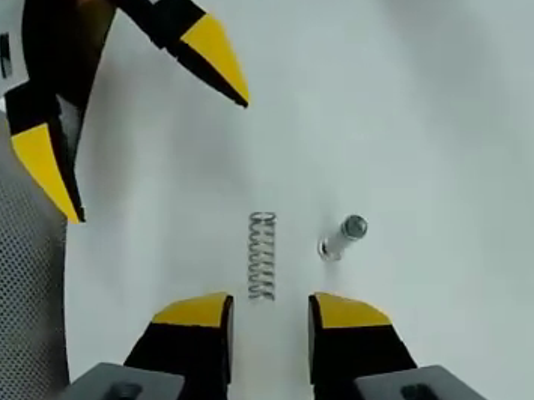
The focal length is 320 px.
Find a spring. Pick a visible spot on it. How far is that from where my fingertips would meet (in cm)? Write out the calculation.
Where the fingertips would meet: pixel (269, 302), depth: about 12.5 cm
Spring: pixel (262, 251), depth: about 18.5 cm
Ahead = object depth - fingertip depth = 18.5 - 12.5 = 6.0 cm
Right of the fingertips: about -0.3 cm
Down from the fingertips: about -0.5 cm
Distance = sqrt(ahead^2 + right^2 + down^2) = sqrt(6.0^2 + (-0.3)^2 + (-0.5)^2) = 6.0 cm
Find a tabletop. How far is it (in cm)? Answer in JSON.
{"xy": [444, 104], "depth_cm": 23.5}
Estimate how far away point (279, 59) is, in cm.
25.6
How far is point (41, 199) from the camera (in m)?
0.200
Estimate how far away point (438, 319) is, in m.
0.160
